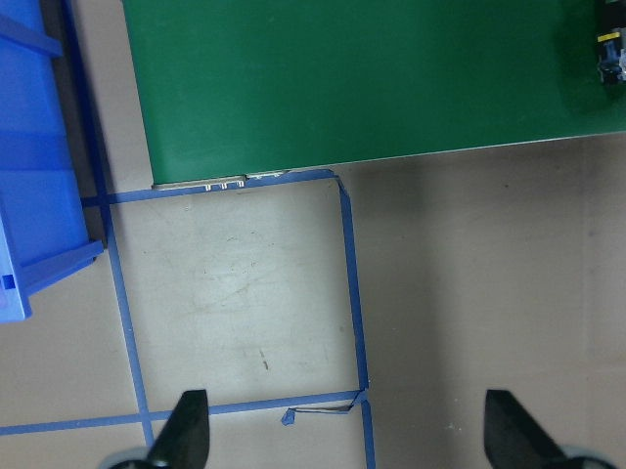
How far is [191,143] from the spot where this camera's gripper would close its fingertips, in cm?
27.8

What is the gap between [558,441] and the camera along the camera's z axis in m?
0.50

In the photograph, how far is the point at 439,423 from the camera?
0.49 metres

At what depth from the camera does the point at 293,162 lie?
14.80 inches

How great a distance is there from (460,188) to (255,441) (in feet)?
1.14

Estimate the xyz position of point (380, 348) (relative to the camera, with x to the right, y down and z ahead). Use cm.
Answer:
(6.9, 11.9, 48.0)

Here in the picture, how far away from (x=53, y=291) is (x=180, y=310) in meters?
0.13

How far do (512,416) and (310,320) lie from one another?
1.167 ft

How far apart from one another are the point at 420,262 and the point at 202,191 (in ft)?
0.76

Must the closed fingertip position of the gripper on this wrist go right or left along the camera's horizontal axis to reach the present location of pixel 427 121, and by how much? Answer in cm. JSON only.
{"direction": "right", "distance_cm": 7.9}

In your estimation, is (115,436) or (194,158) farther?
(115,436)

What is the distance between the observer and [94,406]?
49.0 centimetres

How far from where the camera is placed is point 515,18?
36.0cm

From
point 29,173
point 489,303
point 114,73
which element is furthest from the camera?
point 489,303

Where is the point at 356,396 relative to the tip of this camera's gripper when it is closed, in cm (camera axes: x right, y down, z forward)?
(3.2, 11.5, 32.8)

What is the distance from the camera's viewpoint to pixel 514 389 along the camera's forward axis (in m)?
0.49

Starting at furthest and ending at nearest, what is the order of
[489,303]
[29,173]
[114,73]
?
[489,303] → [114,73] → [29,173]

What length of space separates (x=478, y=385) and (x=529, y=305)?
0.334 feet

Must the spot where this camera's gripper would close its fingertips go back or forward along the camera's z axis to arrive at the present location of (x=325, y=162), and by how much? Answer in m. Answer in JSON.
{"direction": "forward", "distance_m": 0.216}

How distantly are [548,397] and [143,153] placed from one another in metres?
0.49

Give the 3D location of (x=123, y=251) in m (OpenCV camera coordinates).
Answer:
(-0.195, 0.015, 0.461)

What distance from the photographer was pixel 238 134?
373 mm

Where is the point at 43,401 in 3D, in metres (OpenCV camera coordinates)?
(-0.294, 0.178, 0.488)

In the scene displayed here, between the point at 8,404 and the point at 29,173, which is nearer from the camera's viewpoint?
the point at 29,173

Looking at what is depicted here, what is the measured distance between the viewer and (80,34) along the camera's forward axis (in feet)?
1.39

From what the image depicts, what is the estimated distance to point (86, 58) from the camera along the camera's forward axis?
1.404ft
